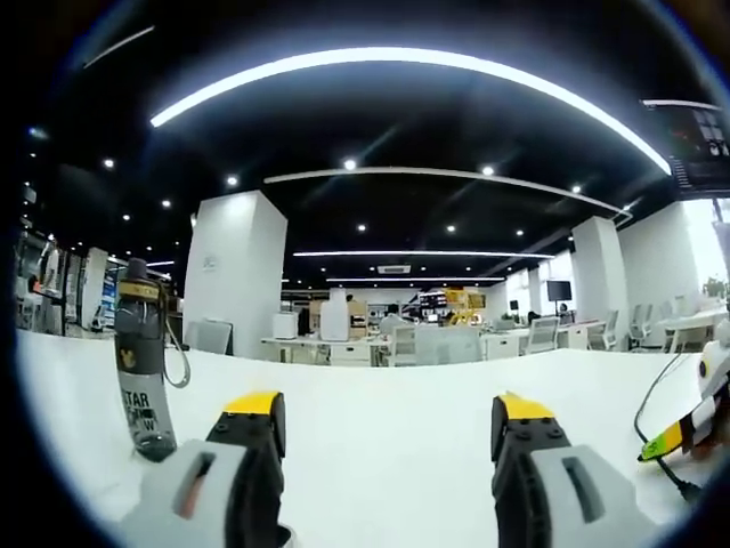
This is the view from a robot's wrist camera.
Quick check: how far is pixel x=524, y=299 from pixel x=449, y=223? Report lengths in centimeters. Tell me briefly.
The 3D distance between pixel x=524, y=299 and pixel x=449, y=223 comes to 310.6 cm.

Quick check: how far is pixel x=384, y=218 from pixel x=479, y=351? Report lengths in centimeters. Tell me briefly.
The 3D distance between pixel x=384, y=218 and pixel x=479, y=351 comes to 337.3 cm.

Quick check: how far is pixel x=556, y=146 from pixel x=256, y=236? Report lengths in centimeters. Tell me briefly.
The 3D distance between pixel x=556, y=146 and pixel x=256, y=236 comes to 399.1 cm.

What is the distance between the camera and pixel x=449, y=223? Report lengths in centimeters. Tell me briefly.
The estimated depth of pixel x=449, y=223 from the camera is 449.0 cm.

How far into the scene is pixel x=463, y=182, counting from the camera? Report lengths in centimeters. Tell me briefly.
From the lens, pixel x=463, y=182 is about 323.1 cm away.

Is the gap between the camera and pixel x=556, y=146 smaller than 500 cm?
Yep

